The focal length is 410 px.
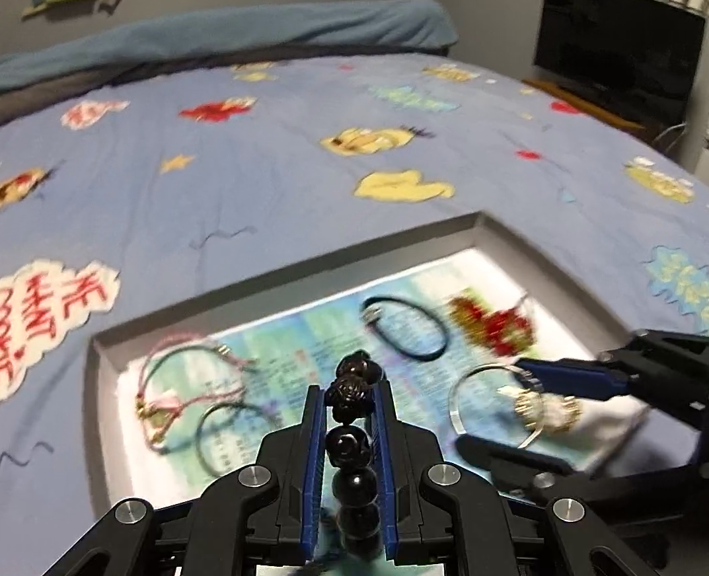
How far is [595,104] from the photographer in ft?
3.992

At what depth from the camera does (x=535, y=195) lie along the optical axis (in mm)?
410

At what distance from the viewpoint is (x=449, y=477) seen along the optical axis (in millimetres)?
76

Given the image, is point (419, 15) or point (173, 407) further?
point (419, 15)

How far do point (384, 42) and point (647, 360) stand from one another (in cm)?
112.1

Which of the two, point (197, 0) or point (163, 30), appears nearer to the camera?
point (163, 30)

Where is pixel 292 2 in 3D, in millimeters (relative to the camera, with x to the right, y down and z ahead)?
(-331, -1551, 1794)

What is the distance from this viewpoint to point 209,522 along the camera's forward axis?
62 mm

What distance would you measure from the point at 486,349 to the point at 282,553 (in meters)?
0.205

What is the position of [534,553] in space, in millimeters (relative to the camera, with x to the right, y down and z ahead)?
(36, 52, 62)

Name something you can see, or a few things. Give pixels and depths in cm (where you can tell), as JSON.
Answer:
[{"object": "grey tray", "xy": [285, 274], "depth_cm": 25.0}, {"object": "black bead bracelet", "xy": [351, 450]}]

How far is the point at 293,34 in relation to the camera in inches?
35.84

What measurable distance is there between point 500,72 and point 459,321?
6.389 feet

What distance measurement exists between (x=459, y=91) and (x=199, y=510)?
2.742ft

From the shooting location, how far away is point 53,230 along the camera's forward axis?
330 millimetres

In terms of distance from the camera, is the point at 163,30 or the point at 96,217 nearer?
the point at 96,217

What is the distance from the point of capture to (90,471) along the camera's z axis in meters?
0.143

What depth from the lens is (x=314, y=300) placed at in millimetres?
269
